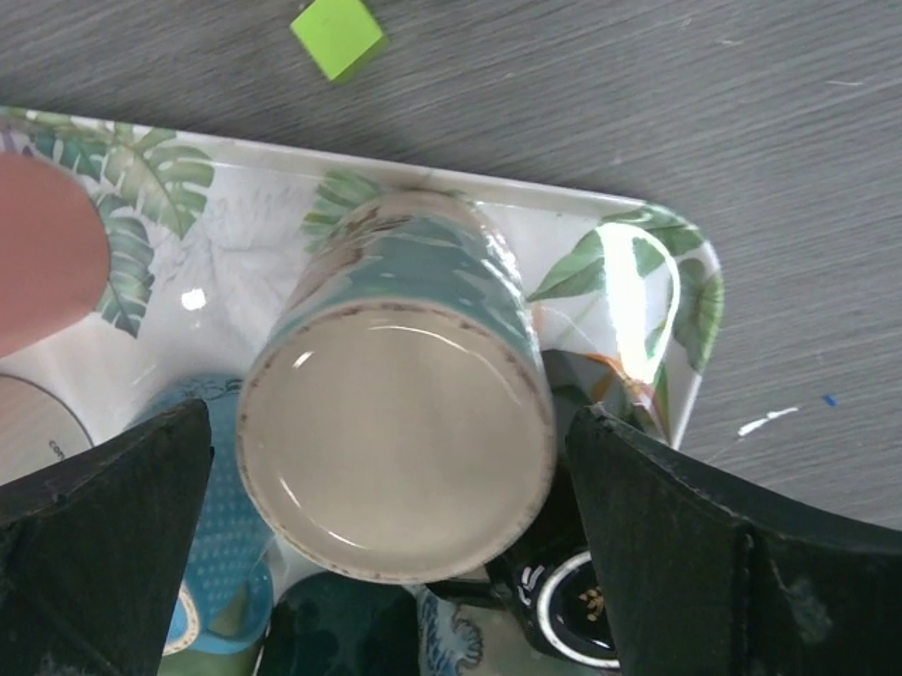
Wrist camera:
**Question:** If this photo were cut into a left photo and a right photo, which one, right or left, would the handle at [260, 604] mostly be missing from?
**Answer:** Right.

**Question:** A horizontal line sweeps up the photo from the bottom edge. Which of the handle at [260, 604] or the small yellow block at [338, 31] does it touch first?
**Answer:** The handle.

